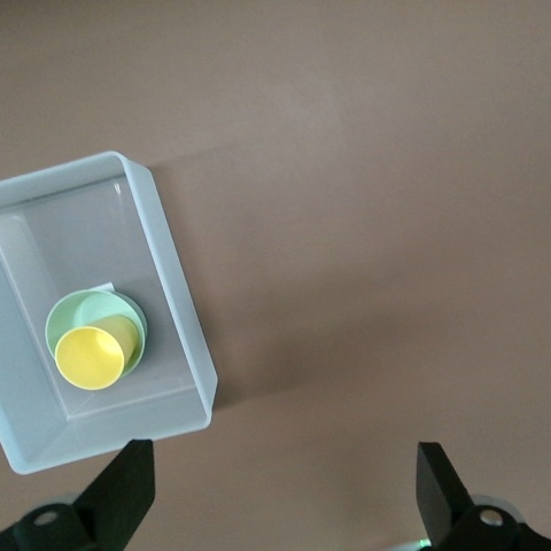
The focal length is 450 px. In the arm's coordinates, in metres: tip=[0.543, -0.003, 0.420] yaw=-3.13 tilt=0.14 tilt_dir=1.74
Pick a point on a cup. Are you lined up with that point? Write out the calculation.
Cup: pixel (90, 356)
Spot straight below the gripper: (299, 253)
Offset right in the picture ~ -0.238 m
Offset up in the picture ~ -0.093 m
Picture right, in the arm's axes = (cos(yaw), sin(yaw)) = (cos(-3.13), sin(-3.13)) = (-1.000, -0.012)
Picture up, in the arm's axes = (-sin(yaw), cos(yaw)) = (0.012, -1.000)
Move = offset right * picture right + offset up * picture up = -0.238 * (-1.000, -0.012) + (-0.093) * (0.012, -1.000) = (0.237, 0.096) m
Goal = tip + move = (0.543, -0.003) + (0.237, 0.096) = (0.780, 0.093) m
Distance to move = sqrt(0.237**2 + 0.096**2) = 0.256 m
Lined up (within 0.02 m)? 0.256 >= 0.02, so no
